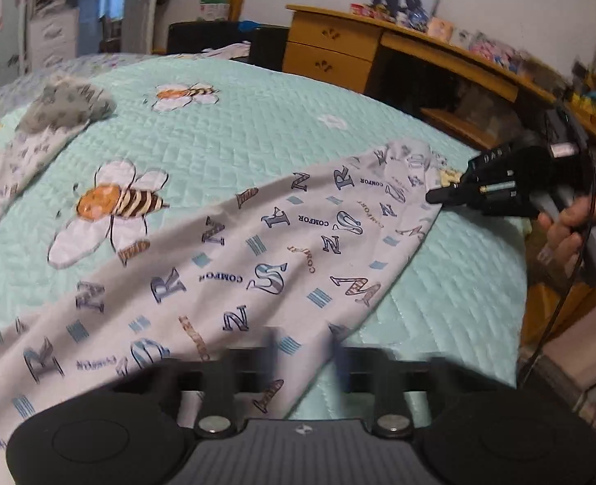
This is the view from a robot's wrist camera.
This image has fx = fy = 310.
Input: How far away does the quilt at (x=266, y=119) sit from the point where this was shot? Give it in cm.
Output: 41.0 cm.
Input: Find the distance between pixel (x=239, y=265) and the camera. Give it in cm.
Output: 18.4 cm.
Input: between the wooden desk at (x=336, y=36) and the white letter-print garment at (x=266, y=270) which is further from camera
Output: The wooden desk.
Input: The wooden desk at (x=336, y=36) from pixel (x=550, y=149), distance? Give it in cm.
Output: 117.0 cm.
